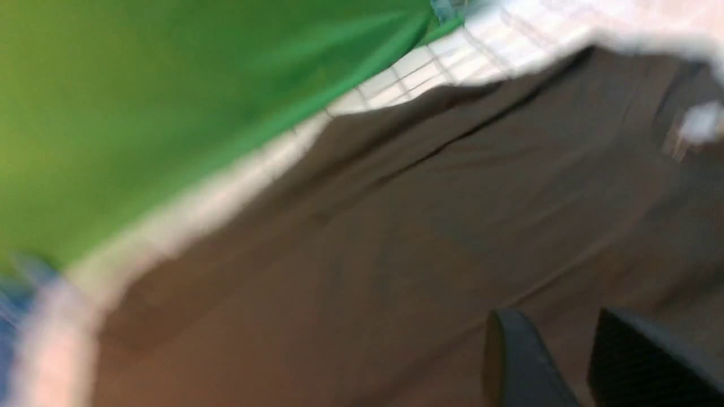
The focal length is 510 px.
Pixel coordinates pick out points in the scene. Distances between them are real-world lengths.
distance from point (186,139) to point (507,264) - 46.6 cm.
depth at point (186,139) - 64.1 cm.
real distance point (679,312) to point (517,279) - 8.9 cm.
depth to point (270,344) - 42.5 cm.
